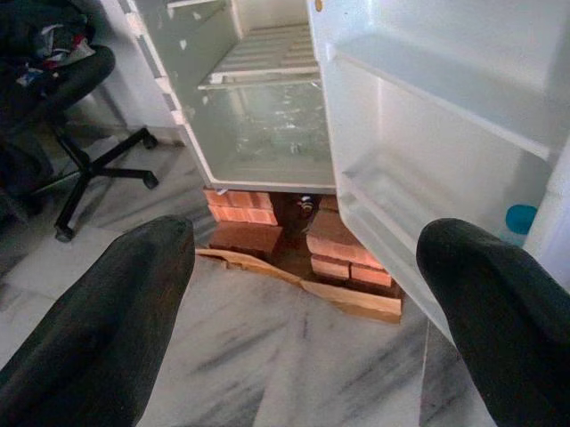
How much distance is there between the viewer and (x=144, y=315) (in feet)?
0.225

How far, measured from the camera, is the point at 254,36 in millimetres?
880

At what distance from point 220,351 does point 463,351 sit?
2.800ft

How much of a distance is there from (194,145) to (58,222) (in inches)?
27.45

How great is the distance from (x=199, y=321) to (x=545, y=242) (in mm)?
812

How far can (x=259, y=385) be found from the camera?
0.797m

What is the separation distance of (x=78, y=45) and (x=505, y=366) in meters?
1.366

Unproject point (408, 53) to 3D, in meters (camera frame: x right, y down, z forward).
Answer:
(0.133, -0.178, 0.398)

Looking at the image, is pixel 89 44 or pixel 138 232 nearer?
pixel 138 232

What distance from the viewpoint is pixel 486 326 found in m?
0.072

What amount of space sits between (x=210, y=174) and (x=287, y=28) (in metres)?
0.396

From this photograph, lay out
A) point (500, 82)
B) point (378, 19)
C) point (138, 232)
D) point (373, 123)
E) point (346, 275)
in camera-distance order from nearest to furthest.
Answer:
point (138, 232) < point (500, 82) < point (378, 19) < point (373, 123) < point (346, 275)

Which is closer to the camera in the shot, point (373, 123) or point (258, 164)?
point (373, 123)

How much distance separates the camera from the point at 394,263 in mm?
577

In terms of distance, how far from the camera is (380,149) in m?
0.576

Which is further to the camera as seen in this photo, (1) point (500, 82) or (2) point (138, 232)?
(1) point (500, 82)

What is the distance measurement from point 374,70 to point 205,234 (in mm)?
829

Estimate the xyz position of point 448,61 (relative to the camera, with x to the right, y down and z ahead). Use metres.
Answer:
(0.161, -0.154, 0.361)

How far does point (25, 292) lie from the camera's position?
113.7 centimetres

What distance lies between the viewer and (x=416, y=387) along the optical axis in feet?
2.389

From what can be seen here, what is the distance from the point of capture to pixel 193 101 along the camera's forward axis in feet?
2.597

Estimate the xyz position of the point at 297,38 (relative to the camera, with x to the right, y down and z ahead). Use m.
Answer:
(0.021, -0.394, 0.805)

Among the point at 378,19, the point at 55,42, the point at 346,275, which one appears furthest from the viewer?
the point at 55,42
